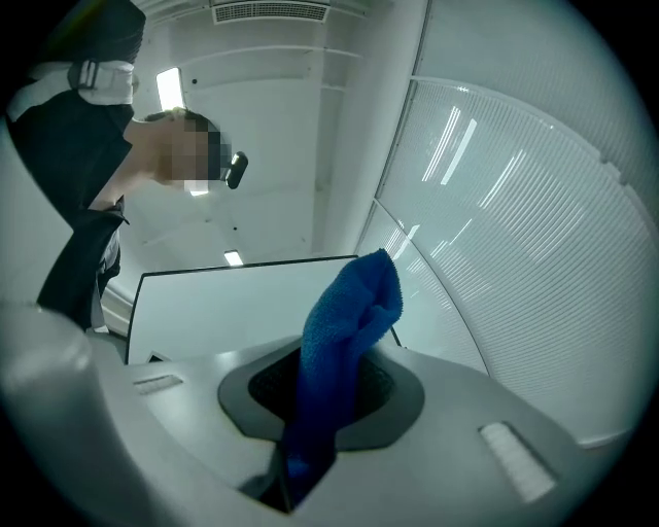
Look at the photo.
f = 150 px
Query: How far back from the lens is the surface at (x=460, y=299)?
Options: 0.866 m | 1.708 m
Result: 0.866 m
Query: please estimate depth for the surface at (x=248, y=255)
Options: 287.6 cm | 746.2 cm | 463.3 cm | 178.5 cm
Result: 287.6 cm
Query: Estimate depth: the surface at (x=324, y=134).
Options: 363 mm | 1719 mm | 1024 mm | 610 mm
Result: 1719 mm
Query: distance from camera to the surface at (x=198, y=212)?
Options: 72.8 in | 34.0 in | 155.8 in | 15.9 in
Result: 72.8 in
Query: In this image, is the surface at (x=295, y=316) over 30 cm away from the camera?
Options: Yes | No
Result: Yes
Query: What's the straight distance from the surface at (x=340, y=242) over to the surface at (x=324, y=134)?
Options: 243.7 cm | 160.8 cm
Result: 160.8 cm
